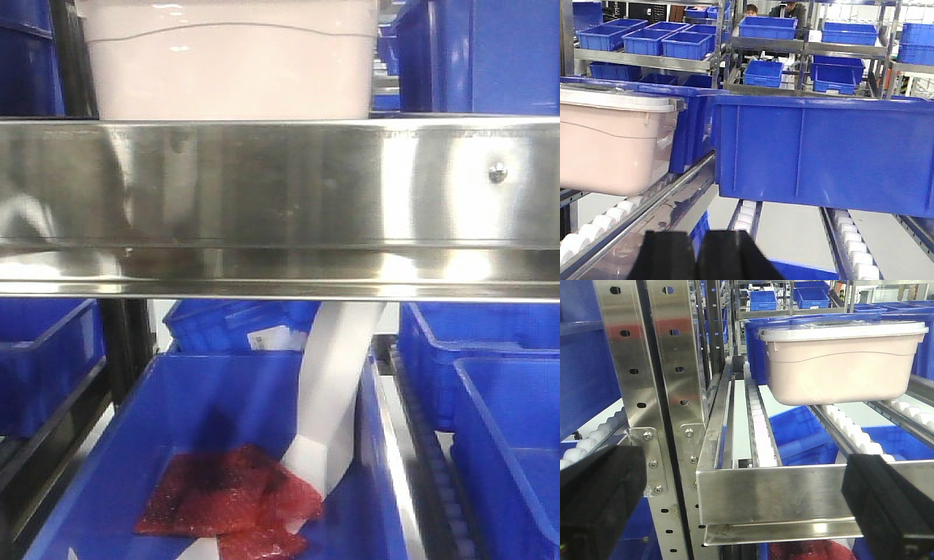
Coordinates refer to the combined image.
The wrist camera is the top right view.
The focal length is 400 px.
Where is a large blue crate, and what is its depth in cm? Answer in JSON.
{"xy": [831, 150], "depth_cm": 60.7}
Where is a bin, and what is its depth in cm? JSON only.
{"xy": [571, 133], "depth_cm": 57.1}
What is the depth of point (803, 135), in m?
0.609
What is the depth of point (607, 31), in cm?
227.6
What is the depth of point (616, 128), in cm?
55.5
